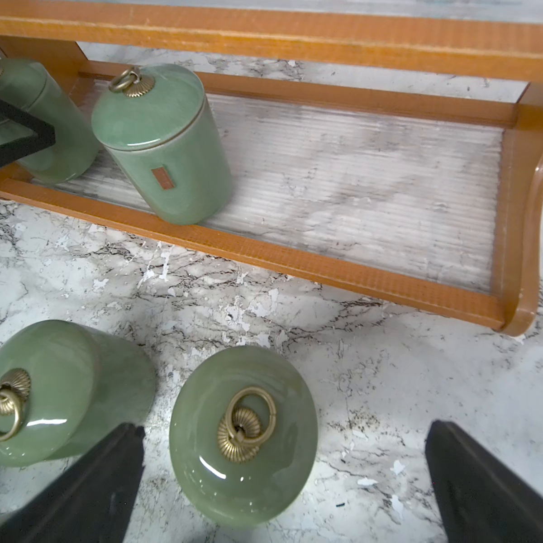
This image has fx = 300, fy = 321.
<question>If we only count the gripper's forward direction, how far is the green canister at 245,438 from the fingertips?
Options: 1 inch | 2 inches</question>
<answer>1 inch</answer>
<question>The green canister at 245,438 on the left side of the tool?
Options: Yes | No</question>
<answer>Yes</answer>
